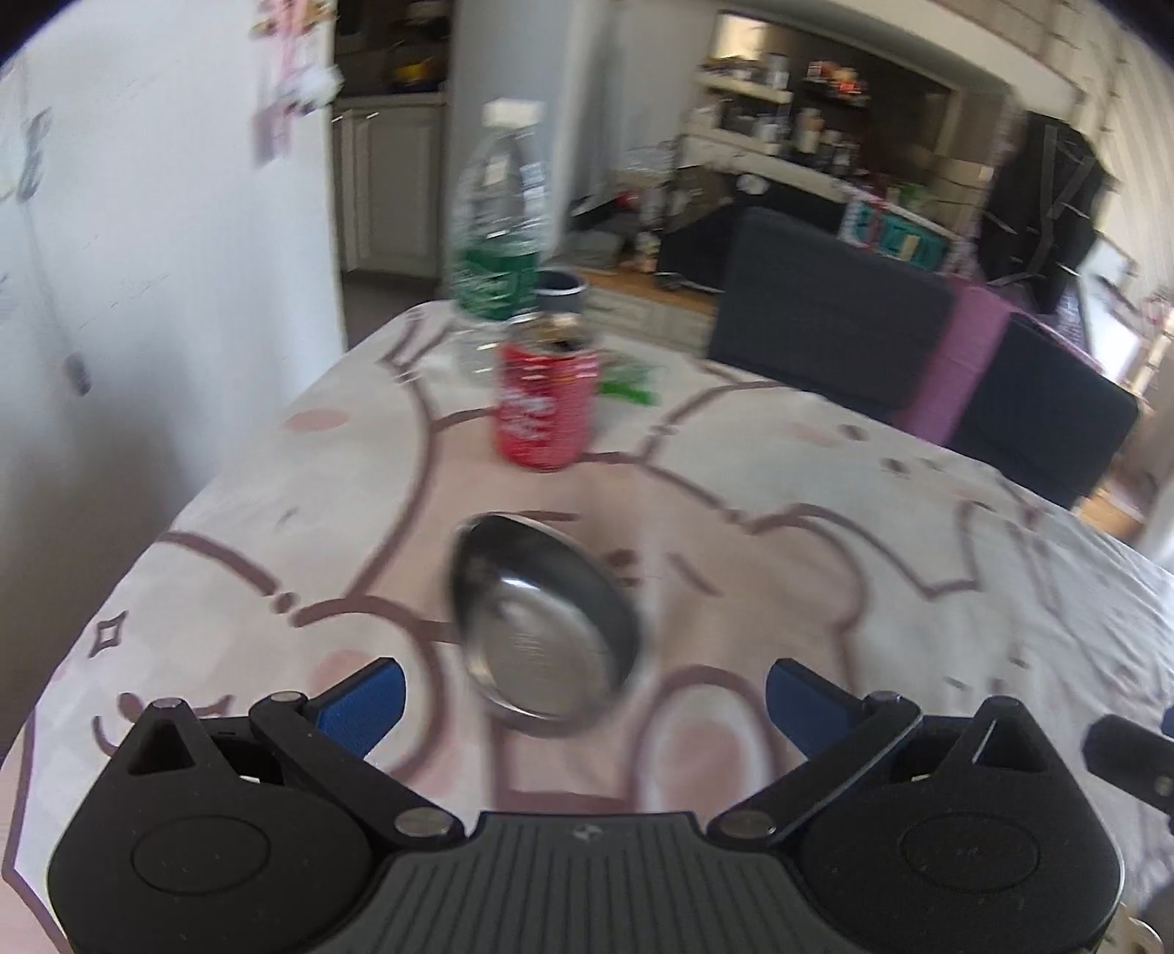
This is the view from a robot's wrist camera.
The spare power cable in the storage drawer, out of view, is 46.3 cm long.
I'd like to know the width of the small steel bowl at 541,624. ~95 mm
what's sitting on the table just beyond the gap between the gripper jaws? It's a shiny metal bowl.
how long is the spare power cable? The spare power cable is 46.3 cm long.
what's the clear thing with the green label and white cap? a plastic bottle
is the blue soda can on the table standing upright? Yes, but it's red, not blue.
